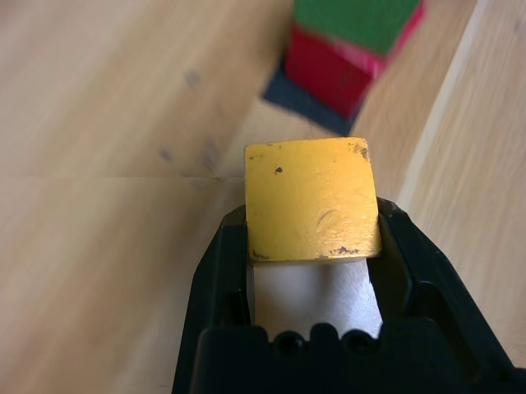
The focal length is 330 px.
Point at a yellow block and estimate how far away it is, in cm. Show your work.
Location: (311, 199)
Edge pixels: (245, 205), (376, 196)
Size in the image = √((376 − 245)² + (205 − 196)²) = 131 px
Actual size ≈ 4.1 cm
Depth = focal length × actual size ÷ size in the image = 330 × 4.1 ÷ 131 = 10.3 cm
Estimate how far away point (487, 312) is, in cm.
14.8
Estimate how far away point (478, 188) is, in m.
0.162
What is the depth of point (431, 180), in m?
0.162
